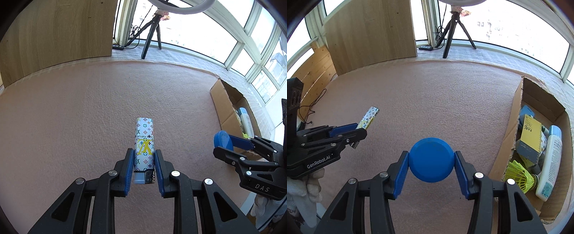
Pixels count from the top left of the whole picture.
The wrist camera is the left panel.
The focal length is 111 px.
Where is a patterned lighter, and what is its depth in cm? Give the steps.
Location: (144, 144)
Opposite edges: (134, 150), (154, 150)
Apparent size = 154 - 134 = 20 px
Real size ≈ 2.2 cm
Depth = focal length × real size / apparent size = 111 × 2.2 / 20 = 12.2 cm
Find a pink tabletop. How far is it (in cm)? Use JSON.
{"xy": [89, 117], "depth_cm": 18.7}
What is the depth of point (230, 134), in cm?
21.1
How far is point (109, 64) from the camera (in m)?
0.290
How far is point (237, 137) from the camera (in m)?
0.140
